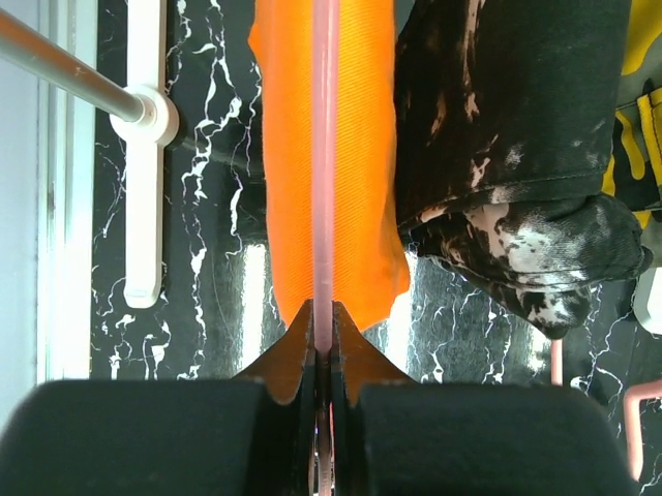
- need distance pixel <167, 407> to pixel <601, 352>
Answer in centimeters.
- 51.8 centimeters.
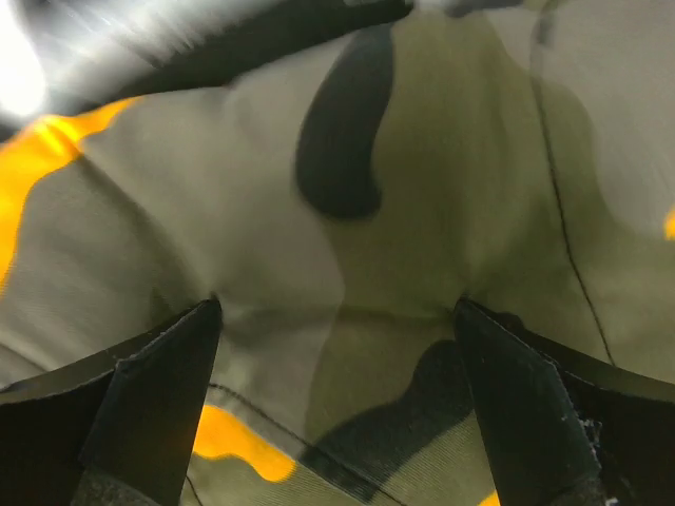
- need distance pixel <403, 436> to pixel <11, 166>
Answer in centimeters.
- 16.3 centimeters.
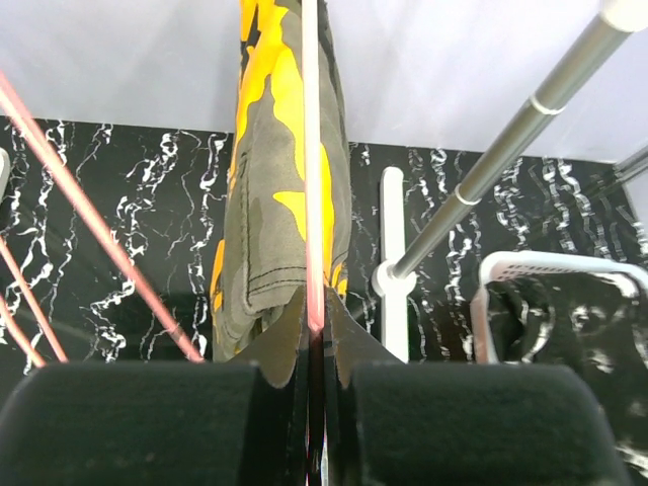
- need distance pixel <127, 149> to pixel <529, 27>
Answer in centimeters.
- 58.0 centimeters.
